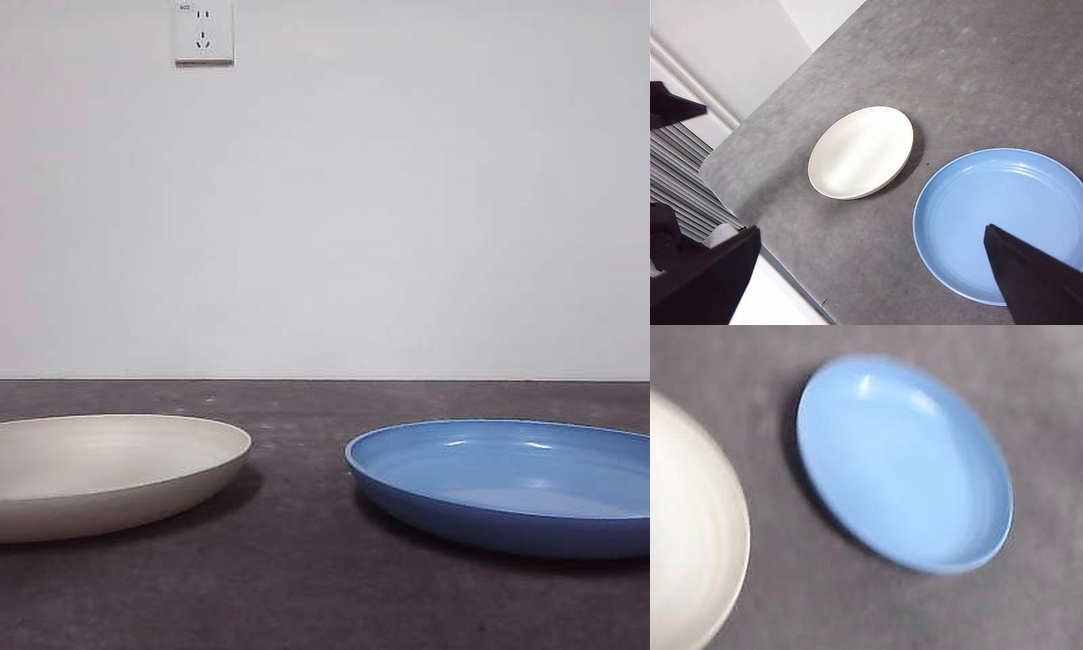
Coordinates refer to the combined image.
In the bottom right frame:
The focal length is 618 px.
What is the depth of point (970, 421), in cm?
55.6
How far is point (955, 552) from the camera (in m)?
0.480
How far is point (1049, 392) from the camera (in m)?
0.706
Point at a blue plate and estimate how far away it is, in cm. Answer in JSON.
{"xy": [904, 462], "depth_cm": 51.2}
